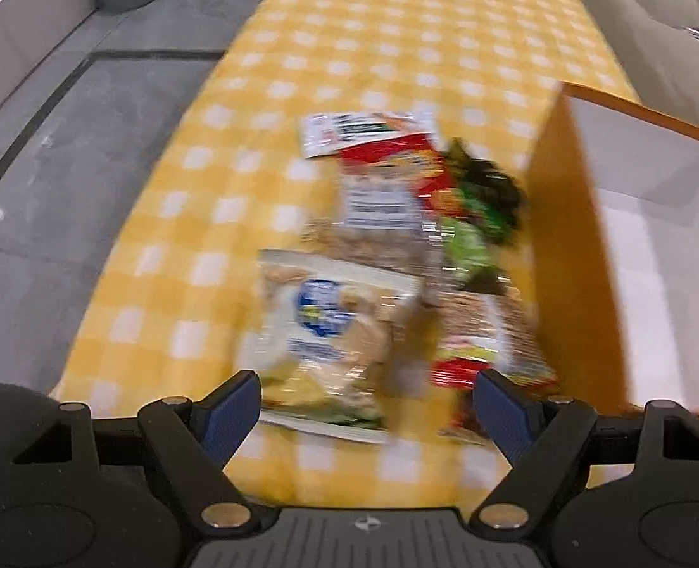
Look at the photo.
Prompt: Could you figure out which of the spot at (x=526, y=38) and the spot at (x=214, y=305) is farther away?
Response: the spot at (x=526, y=38)

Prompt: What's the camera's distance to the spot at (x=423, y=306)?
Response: about 33.0 cm

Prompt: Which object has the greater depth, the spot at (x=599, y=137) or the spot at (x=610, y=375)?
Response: the spot at (x=599, y=137)

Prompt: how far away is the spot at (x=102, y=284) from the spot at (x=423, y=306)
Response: about 25.8 cm

